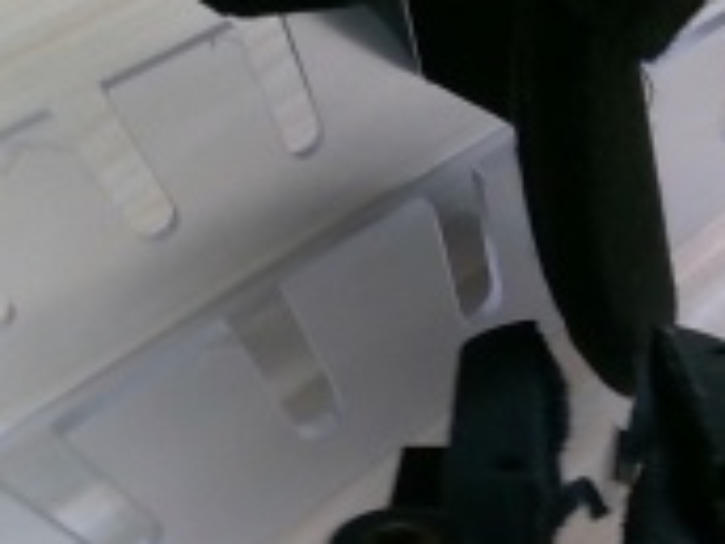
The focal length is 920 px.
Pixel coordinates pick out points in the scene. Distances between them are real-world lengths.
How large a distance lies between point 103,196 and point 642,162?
0.129m

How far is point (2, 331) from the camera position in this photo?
20.5cm

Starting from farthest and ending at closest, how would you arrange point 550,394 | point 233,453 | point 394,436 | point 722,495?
1. point 394,436
2. point 233,453
3. point 550,394
4. point 722,495

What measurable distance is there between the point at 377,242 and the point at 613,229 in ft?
0.194

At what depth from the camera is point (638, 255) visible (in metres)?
0.107

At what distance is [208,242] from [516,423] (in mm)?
144

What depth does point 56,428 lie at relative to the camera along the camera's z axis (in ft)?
0.446

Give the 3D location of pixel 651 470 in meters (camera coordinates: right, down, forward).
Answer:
(0.030, 0.021, 0.091)

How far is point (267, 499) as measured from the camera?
0.181 meters

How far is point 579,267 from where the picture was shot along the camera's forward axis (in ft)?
0.339

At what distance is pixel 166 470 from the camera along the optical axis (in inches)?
6.10

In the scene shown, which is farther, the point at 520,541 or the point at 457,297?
the point at 457,297

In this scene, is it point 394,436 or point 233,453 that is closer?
point 233,453

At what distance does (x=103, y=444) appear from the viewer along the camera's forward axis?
142 millimetres

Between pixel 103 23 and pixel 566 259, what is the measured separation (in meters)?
0.261

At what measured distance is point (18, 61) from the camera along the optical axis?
32.1 cm

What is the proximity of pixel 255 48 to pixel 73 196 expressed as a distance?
0.047 m

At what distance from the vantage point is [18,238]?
0.194 meters

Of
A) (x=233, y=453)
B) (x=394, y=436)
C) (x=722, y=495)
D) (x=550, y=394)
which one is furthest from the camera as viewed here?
(x=394, y=436)

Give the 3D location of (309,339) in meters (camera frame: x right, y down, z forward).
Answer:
(-0.008, 0.012, 0.157)

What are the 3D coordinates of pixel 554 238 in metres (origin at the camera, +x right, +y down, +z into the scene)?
(0.022, -0.004, 0.102)

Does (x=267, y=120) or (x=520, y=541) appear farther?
(x=267, y=120)

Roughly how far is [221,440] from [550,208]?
0.083 meters
